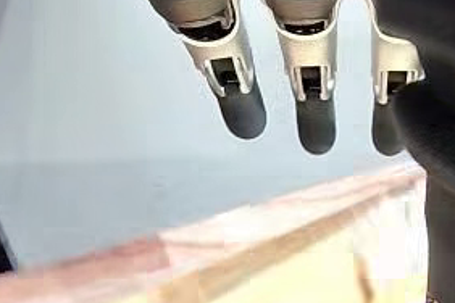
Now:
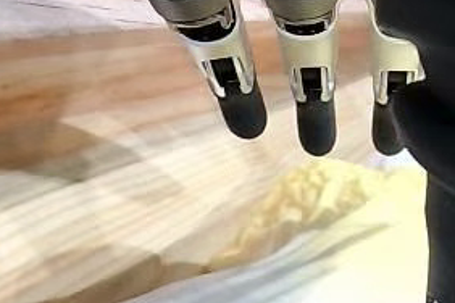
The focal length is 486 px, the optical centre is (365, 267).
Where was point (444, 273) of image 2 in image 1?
on the gripper
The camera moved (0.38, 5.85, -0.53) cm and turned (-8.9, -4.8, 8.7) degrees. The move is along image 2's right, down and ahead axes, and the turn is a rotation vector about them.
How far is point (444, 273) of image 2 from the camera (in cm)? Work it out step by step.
Same point in image 1: it moves with the camera, so can't triangulate
Estimated depth: about 6.5 cm
